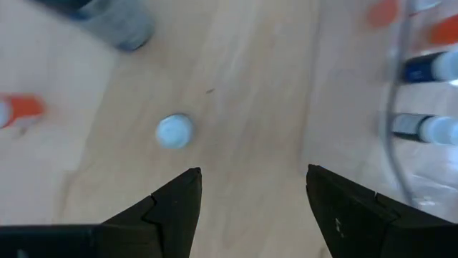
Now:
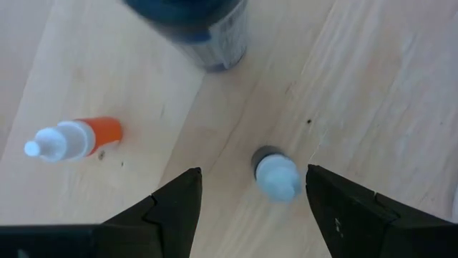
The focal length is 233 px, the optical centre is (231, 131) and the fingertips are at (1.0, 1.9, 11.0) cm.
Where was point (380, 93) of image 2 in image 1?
[262, 69]
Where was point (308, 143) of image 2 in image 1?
[210, 110]
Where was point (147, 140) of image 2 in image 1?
[67, 114]
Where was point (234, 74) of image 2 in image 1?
[144, 54]
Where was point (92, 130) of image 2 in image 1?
[8, 103]
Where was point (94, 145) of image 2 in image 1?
[10, 118]
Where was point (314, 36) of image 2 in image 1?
[209, 23]
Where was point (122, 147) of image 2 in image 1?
[44, 123]
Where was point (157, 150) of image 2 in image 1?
[78, 123]
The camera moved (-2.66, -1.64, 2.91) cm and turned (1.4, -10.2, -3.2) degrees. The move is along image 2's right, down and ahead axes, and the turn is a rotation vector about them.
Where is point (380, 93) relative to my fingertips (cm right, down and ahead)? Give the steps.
In image 1: (262, 69)
Lens distortion: small
Without the rotation = (262, 69) rotated by (-1.4, 10.2, 3.2) degrees = (309, 76)
Parallax in x = 309 - 380 = -71 px
Pixels from centre = 309 - 231 = 78 px
Depth = (focal length * move right - pixels from centre * move ahead) / parallax = (233 * (-2.66) - 78 * 2.91) / (-71) = (-619.78 - 226.98) / (-71) = -846.76 / (-71) = 11.9 cm
Right of the camera = (x - centre x) * depth / focal length = (380 - 231) * 11.9 / 233 = 7.6 cm
Down from the camera = (y - centre y) * depth / focal length = (93 - 131) * 11.9 / 233 = -1.9 cm
Offset = (right, down, depth) - fingertips = (7.6, -1.9, 11.9) - (1.0, 1.9, 11.0) = (6.6, -3.8, 0.9) cm
Between the fingers? no
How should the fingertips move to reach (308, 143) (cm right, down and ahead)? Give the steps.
In image 1: (210, 110)
Lens distortion: small
Without the rotation = (210, 110) rotated by (-1.4, 10.2, 3.2) degrees = (253, 116)
Parallax in x = 253 - 308 = -55 px
Pixels from centre = 253 - 231 = 22 px
Depth = (focal length * move right - pixels from centre * move ahead) / parallax = (233 * (-2.66) - 22 * 2.91) / (-55) = (-619.78 - 64.02) / (-55) = -683.8 / (-55) = 12.4 cm
Right of the camera = (x - centre x) * depth / focal length = (308 - 231) * 12.4 / 233 = 4.1 cm
Down from the camera = (y - centre y) * depth / focal length = (143 - 131) * 12.4 / 233 = 0.6 cm
Offset = (right, down, depth) - fingertips = (4.1, 0.6, 12.4) - (1.0, 1.9, 11.0) = (3.1, -1.3, 1.4) cm
Between the fingers? no
